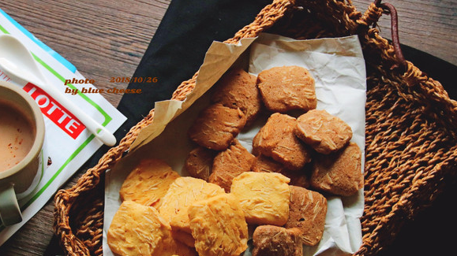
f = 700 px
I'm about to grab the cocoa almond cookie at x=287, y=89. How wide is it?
Probably around 47 millimetres.
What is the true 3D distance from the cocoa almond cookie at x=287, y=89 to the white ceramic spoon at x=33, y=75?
About 202 millimetres, straight-line.
